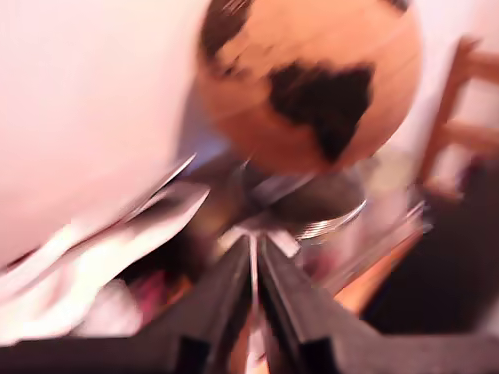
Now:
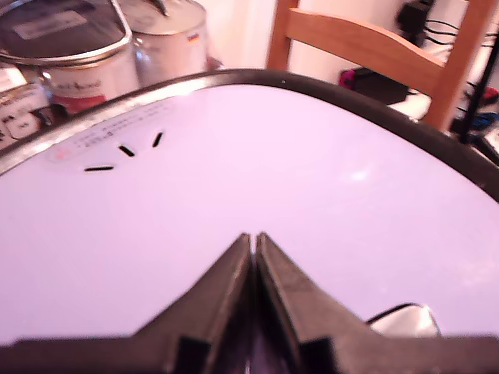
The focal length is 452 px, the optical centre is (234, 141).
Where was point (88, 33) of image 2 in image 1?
[326, 199]
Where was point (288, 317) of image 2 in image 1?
on the gripper
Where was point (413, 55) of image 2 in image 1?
out of view
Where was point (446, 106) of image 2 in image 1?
out of view
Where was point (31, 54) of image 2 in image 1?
[291, 222]
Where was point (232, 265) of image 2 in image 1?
on the gripper
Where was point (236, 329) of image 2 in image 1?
on the gripper
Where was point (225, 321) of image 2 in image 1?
on the gripper
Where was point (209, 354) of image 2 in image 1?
on the gripper
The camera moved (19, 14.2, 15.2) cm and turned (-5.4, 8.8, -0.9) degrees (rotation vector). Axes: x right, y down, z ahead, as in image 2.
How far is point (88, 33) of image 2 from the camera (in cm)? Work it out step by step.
Match in image 1: (326, 199)
Lens distortion: small
With the camera's turn undone = (326, 199) rotated by (5.4, -8.8, 0.9) degrees = (254, 156)
Disparity in x = 254 − 88 = 166 px
Pixels from centre = 254 − 234 = 20 px
Depth = (focal length × move right − pixels from centre × move ahead) ÷ disparity = (452 × 19 − 20 × 15.2) ÷ 166 = (8588 − 304) ÷ 166 = 8284 ÷ 166 = 49.9 cm
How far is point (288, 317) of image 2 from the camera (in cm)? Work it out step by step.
Match in image 1: it moves with the camera, so can't triangulate
Estimated depth ≈ 8.5 cm
